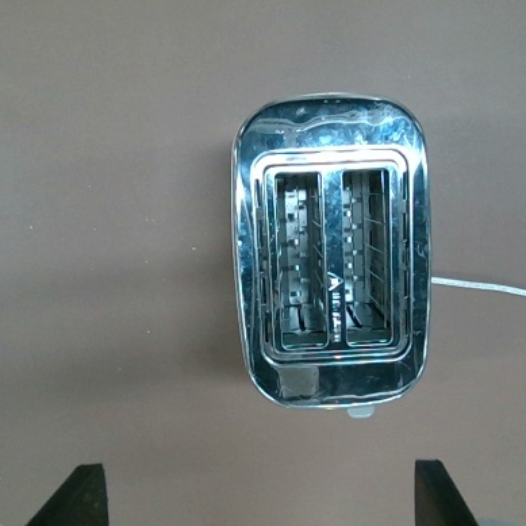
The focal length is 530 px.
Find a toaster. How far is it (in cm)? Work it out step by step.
Position in the image: (333, 265)
Opposite edges: (328, 93), (335, 407)
Apparent span = √((335 − 328)² + (407 − 93)²) = 314 px
Actual span ≈ 24.5 cm
Distance = focal length × actual span ÷ apparent span = 530 × 24.5 ÷ 314 = 41.4 cm
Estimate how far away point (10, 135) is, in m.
0.561
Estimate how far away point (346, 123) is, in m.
0.389
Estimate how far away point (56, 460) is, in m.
0.621
